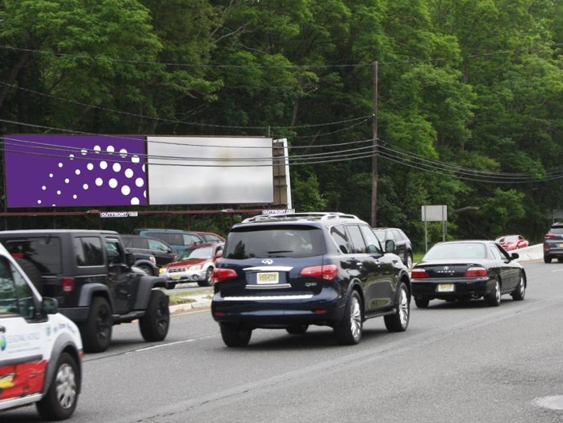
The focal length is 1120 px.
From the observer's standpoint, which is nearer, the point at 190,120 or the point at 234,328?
the point at 234,328

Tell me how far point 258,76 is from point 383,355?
50.2 meters

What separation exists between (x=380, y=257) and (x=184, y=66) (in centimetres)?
4302

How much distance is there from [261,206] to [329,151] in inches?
541

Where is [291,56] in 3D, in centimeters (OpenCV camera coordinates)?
(63, -971, 7050)

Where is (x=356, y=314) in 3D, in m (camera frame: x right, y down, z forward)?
(1.07, 1.46, 16.00)

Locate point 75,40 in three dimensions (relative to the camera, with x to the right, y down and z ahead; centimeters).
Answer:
(-946, -782, 5154)

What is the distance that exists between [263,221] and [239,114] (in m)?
49.9

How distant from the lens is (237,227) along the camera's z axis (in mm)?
15762

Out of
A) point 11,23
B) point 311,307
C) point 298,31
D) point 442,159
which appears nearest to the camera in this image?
point 311,307

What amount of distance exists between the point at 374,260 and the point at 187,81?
141 ft

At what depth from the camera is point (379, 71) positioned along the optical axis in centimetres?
6992

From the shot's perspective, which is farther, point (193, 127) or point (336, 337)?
point (193, 127)

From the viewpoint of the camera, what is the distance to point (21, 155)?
50.5 m

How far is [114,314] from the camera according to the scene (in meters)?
16.5

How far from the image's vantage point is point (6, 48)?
54152mm

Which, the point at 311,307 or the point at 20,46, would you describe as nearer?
the point at 311,307

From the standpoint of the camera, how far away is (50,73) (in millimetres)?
60027

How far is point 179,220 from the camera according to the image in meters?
58.9

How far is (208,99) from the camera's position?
193 feet

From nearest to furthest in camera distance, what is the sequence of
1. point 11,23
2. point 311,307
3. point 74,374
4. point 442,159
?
point 74,374 < point 311,307 < point 11,23 < point 442,159

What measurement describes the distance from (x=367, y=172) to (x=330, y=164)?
7.83ft

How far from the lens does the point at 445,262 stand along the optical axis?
23136 millimetres
